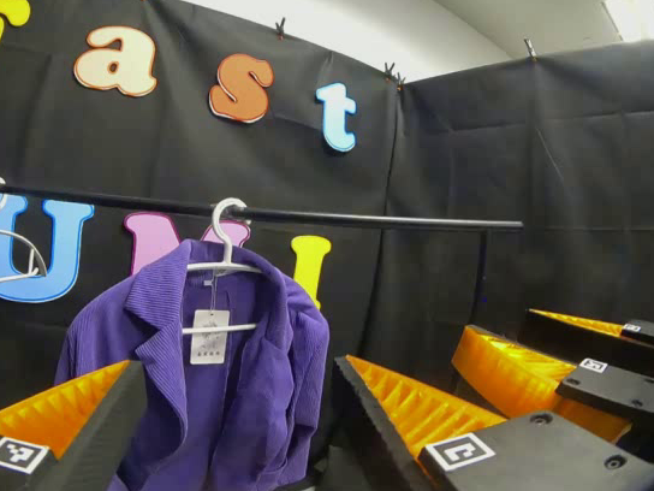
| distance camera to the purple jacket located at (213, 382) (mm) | 541 |
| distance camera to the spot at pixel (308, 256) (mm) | 1244 |
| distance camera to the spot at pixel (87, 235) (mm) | 800 |
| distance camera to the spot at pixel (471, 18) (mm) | 2275 |
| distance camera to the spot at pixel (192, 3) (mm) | 969 |
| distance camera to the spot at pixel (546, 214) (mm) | 992 |
